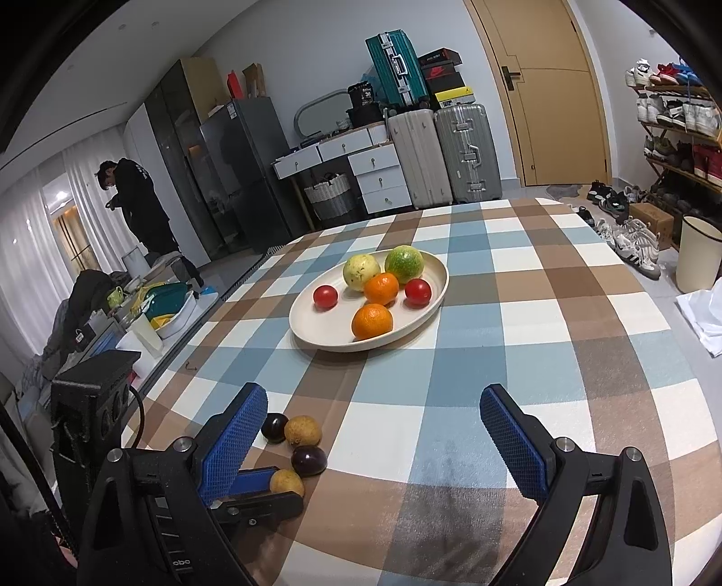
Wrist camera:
The spot at pixel (x=515, y=304) lies at a distance from the table located at (x=541, y=315) of about 33 mm.
The estimated distance from the spot at pixel (x=234, y=436) to the gripped fruit located at (x=287, y=482) is 115 mm.
The camera sees the gripped fruit located at (x=287, y=482) at a depth of 163 mm.
